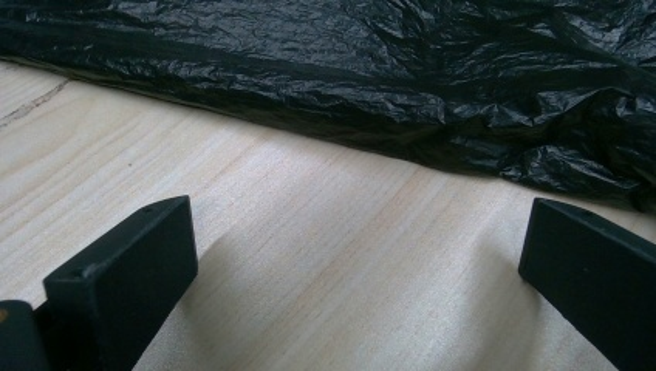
please estimate depth for the point at (x=515, y=144)
No need to be exact.
Answer: 11 cm.
What's the distance from my viewpoint to the point at (x=226, y=294)? No need to be exact.
Answer: 10 cm.
I want to know how far the point at (x=624, y=169) is from the camera. No need to be exact.
Answer: 10 cm.
Determine the distance from the point at (x=447, y=130) to the point at (x=231, y=90). No need to be exact.
Answer: 7 cm.
Give me the direct distance from the point at (x=624, y=169) to the point at (x=554, y=164). No need to be exact.
Answer: 2 cm.
does the camera sit more than 5.5 cm from the point at (x=447, y=130)
Answer: Yes.
